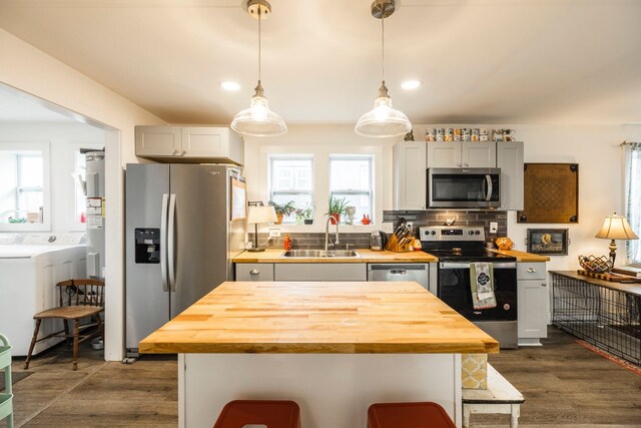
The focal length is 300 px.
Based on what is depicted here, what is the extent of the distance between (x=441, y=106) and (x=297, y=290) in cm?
247

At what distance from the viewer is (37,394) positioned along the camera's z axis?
2.29 meters

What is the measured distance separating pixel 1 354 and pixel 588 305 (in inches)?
207

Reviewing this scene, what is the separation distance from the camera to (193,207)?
2.81 m

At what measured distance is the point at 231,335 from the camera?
1.13 meters

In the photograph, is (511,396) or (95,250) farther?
(95,250)

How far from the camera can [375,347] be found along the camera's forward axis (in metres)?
1.06

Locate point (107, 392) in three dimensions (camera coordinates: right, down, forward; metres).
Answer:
(-1.64, 1.38, 2.32)

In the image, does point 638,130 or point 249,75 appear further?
point 638,130

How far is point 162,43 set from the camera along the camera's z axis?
1914 millimetres

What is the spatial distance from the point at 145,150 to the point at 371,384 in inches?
119

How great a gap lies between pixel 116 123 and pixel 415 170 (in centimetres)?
303

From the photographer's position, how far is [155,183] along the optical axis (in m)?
2.81

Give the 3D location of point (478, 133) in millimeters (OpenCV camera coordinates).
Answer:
(1775, -902, 3379)

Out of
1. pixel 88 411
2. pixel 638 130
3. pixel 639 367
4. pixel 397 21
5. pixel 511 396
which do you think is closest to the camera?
pixel 511 396

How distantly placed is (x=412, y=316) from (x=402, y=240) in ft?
6.94

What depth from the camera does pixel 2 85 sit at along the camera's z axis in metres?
1.83

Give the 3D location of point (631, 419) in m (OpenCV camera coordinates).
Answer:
(2.07, 1.37, 2.00)

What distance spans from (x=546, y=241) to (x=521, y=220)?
391 mm

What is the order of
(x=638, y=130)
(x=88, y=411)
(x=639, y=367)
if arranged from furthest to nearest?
(x=638, y=130)
(x=639, y=367)
(x=88, y=411)

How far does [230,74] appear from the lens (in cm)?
235

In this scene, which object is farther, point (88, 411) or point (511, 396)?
point (88, 411)

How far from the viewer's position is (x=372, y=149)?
145 inches
